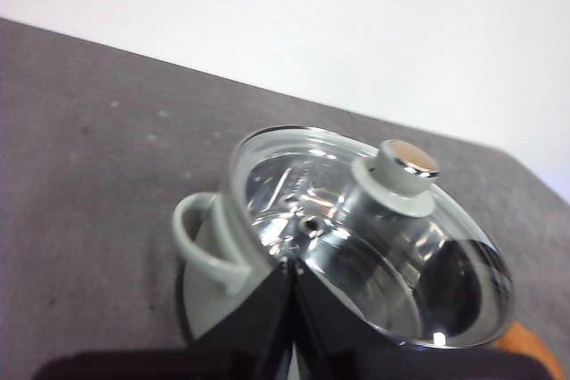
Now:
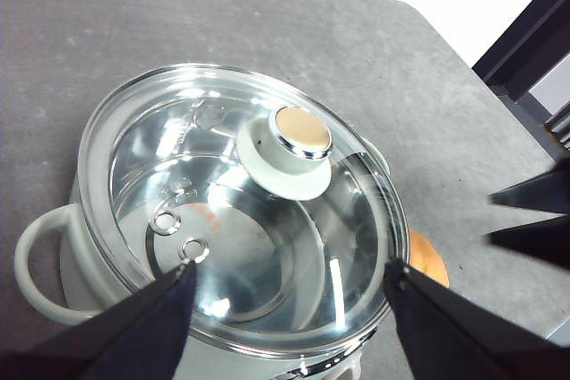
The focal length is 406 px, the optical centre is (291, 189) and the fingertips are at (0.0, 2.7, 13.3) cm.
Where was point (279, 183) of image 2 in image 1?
[388, 199]
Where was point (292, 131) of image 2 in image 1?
[404, 156]
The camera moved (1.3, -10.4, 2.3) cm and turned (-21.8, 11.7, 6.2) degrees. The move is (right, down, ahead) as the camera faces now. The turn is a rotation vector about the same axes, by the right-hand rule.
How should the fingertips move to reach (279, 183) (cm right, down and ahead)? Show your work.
Same point in image 1: (388, 199)
Lens distortion: small
Without the rotation = (388, 199) rotated by (21.8, -11.7, -6.2) degrees = (298, 33)
Parallax in y = 33 - 183 = -150 px
Pixels from centre = 33 - 189 = -156 px
Depth = (focal length * move down - pixels from centre * move ahead) / parallax = (406 * (-10.4) - (-156) * 2.3) / (-150) = (-4222.4 - (-358.8)) / (-150) = -3863.6 / (-150) = 25.8 cm
Right of the camera = (x - centre x) * depth / focal length = (279 - 291) * 25.8 / 406 = -0.8 cm
Down from the camera = (y - centre y) * depth / focal length = (183 - 189) * 25.8 / 406 = -0.4 cm
Offset = (right, down, depth) - fingertips = (-0.8, -0.4, 25.8) - (0.0, 2.7, 13.3) = (-0.8, -3.1, 12.5) cm
Between the fingers? no
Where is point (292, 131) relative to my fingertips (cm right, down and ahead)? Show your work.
Same point in image 1: (404, 156)
Lens distortion: small
Without the rotation = (404, 156) rotated by (21.8, -11.7, -6.2) degrees = (312, -18)
Parallax in y = -18 - 131 = -149 px
Pixels from centre = -18 - 189 = -207 px
Depth = (focal length * move down - pixels from centre * move ahead) / parallax = (406 * (-10.4) - (-207) * 2.3) / (-149) = (-4222.4 - (-476.1)) / (-149) = -3746.3 / (-149) = 25.1 cm
Right of the camera = (x - centre x) * depth / focal length = (292 - 291) * 25.1 / 406 = 0.1 cm
Down from the camera = (y - centre y) * depth / focal length = (131 - 189) * 25.1 / 406 = -3.6 cm
Offset = (right, down, depth) - fingertips = (0.1, -3.6, 25.1) - (0.0, 2.7, 13.3) = (0.1, -6.3, 11.8) cm
Between the fingers? no
